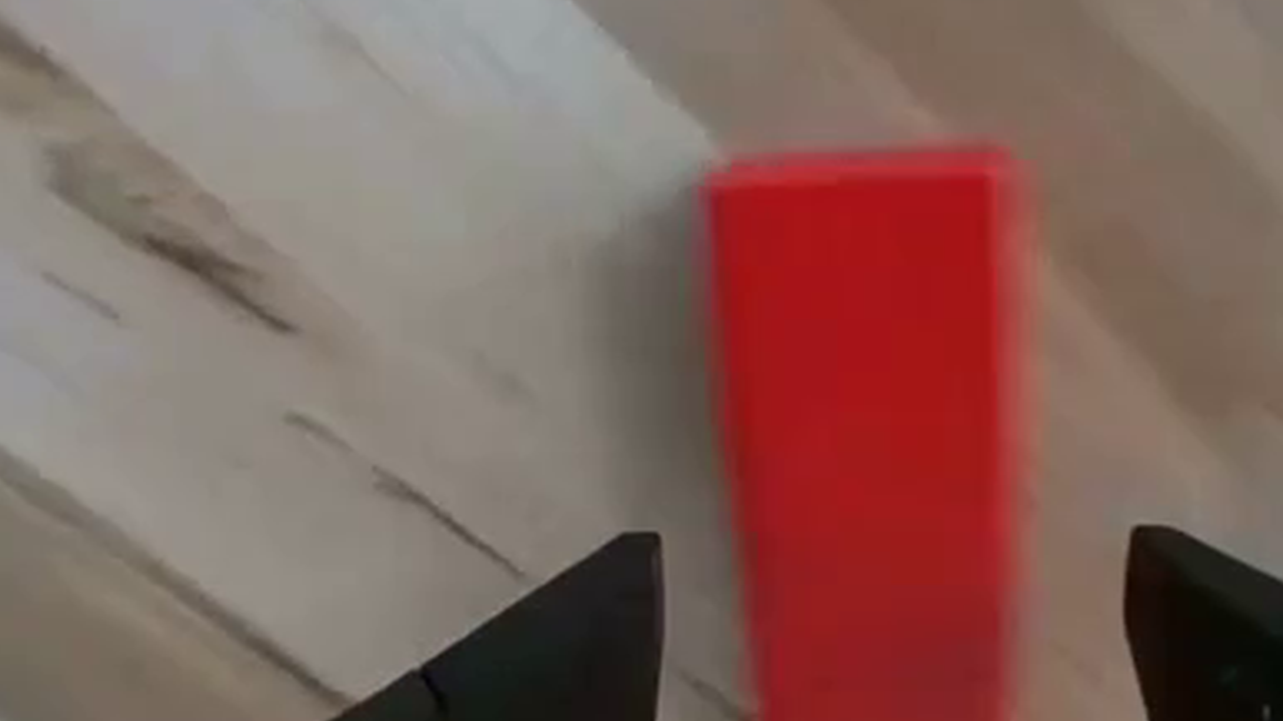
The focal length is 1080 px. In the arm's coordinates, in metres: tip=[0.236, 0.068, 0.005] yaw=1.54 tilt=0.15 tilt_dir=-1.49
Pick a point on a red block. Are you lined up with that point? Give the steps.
Red block: at (862, 237)
Where the gripper would land: (911, 551)
Offset right in the image ≈ -0.006 m
Offset up in the image ≈ 0.034 m
Image right, in the arm's axes = (cos(yaw), sin(yaw)) = (cos(1.54), sin(1.54)) = (0.031, 1.000)
Image up, in the arm's axes = (-sin(yaw), cos(yaw)) = (-1.000, 0.031)
Move = offset right × image right + offset up × image up = -0.006 × (0.031, 1.000) + 0.034 × (-1.000, 0.031) = (-0.034, -0.005) m
Target = tip + move = (0.236, 0.068) + (-0.034, -0.005) = (0.202, 0.063) m
Distance to move = √((-0.034)² + (-0.005)²) = 0.034 m
Lined up (within 0.02 m)? 0.034 ≥ 0.02, so no
